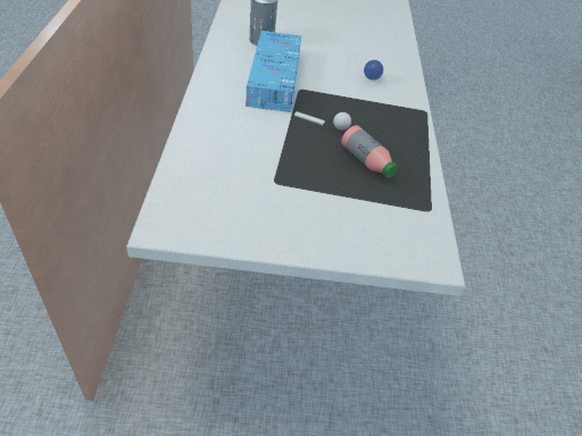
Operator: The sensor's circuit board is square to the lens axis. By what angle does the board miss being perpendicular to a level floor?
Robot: 46°
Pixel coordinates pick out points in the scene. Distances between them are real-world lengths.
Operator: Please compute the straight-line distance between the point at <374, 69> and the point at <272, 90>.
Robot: 286 mm
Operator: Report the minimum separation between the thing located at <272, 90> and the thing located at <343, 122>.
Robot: 100 mm
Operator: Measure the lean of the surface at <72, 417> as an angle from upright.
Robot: 90°
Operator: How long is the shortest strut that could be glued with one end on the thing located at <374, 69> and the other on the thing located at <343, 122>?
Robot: 192 mm
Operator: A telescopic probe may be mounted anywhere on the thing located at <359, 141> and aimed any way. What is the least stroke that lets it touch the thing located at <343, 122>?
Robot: 36 mm
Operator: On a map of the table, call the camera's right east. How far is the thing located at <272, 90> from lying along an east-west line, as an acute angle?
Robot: 85°
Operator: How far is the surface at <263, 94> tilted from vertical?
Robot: 1°
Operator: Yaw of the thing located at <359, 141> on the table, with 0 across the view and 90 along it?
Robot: 55°
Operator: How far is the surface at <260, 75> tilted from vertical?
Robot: 90°
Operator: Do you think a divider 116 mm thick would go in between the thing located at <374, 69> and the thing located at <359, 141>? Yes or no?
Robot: yes
